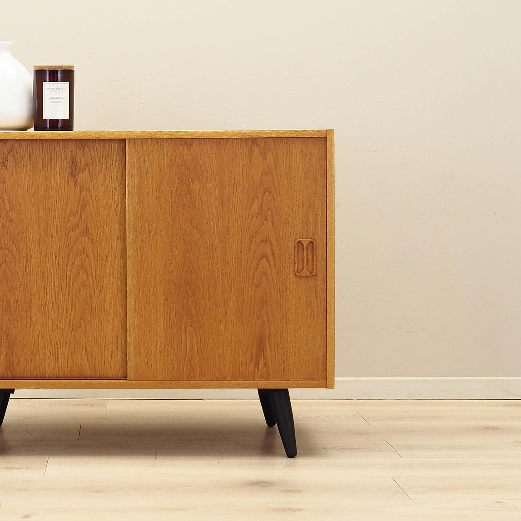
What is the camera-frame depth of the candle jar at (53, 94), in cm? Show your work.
Edge pixels: (53, 65), (53, 130)
Physical size across the line of sight ≈ 14.5 cm
Size in the image = 130 - 65 = 65 px
Focal length ≈ 890 px
Distance = focal length · physical size / size in the image = 890 · 14.5 / 65 = 198.5 cm
